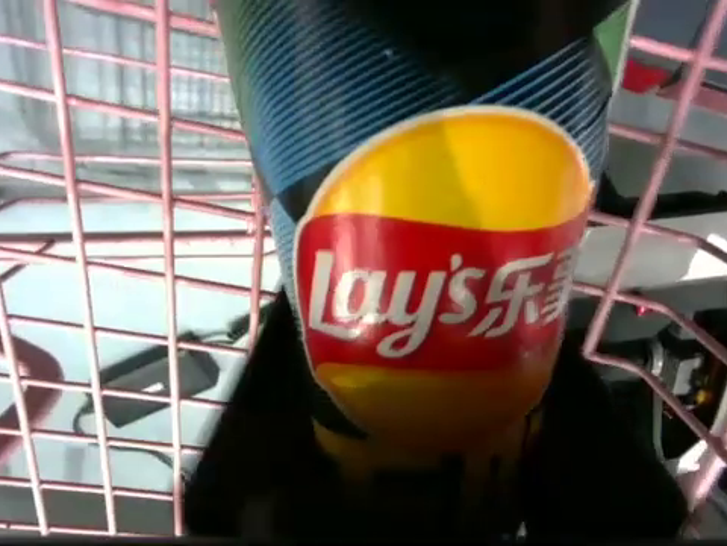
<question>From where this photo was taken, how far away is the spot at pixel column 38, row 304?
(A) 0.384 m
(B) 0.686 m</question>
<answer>(B) 0.686 m</answer>
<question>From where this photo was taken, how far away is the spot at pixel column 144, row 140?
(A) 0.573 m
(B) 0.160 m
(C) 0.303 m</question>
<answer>(A) 0.573 m</answer>
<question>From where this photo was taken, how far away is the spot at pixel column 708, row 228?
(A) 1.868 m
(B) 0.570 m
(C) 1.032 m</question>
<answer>(B) 0.570 m</answer>
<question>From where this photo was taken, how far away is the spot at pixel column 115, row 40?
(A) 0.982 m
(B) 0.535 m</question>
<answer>(B) 0.535 m</answer>
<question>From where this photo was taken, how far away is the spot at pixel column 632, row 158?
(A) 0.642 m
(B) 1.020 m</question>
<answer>(A) 0.642 m</answer>
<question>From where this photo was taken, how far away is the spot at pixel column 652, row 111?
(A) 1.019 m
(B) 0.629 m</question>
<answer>(B) 0.629 m</answer>
